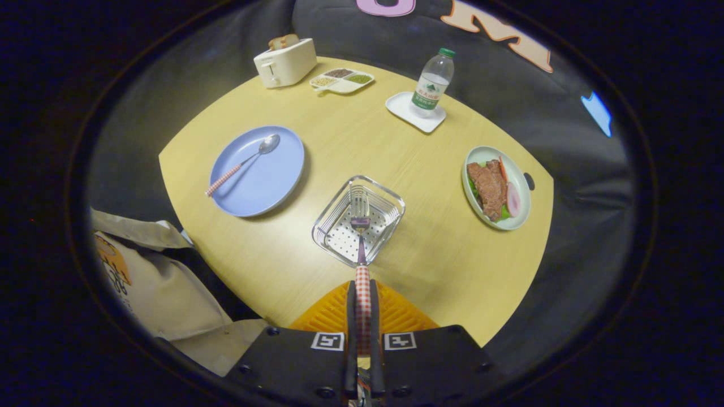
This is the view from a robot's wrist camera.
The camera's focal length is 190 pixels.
Tell me: the spot at pixel <234, 139> or the spot at pixel <264, 90>, which is nearer the camera?
1. the spot at pixel <234, 139> 2. the spot at pixel <264, 90>

1. the spot at pixel <234, 139>

Is the spot at pixel <266, 96> out past 20 centimetres from the camera?
1. No 2. Yes

2. Yes

How far does the spot at pixel <287, 194> lie from the point of view of this shot?
1. 13.6 centimetres 2. 28.9 centimetres

2. 28.9 centimetres

